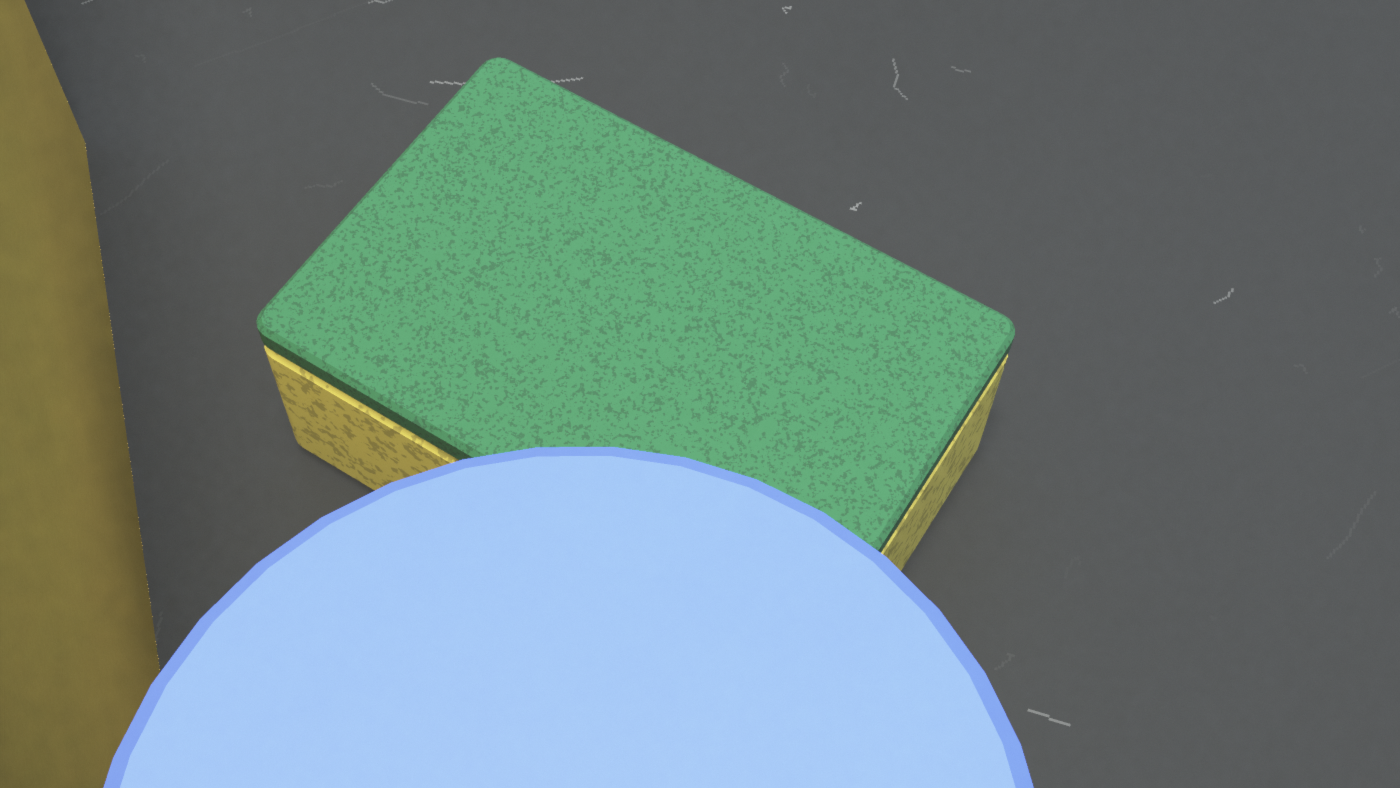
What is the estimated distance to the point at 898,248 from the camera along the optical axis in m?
0.356

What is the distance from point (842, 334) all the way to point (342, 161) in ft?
0.394

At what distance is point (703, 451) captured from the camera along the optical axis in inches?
11.28

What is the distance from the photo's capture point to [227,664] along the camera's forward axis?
0.154m

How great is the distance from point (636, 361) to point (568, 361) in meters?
0.011

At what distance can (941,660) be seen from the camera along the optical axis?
0.510 ft

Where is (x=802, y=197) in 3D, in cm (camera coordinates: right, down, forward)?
(2.0, -3.9, 36.2)

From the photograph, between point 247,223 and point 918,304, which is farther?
point 247,223

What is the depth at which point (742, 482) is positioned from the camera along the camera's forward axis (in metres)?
0.164

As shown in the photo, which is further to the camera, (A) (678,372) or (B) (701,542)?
(A) (678,372)

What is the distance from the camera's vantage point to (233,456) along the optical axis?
330 mm

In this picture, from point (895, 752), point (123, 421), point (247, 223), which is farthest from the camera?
point (247, 223)

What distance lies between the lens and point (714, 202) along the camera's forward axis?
1.019ft

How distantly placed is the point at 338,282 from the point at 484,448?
0.131ft

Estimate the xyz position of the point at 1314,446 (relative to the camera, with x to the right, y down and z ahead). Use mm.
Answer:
(112, 10, 337)

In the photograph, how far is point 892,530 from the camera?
0.283 meters

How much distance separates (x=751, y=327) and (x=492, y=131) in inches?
2.33
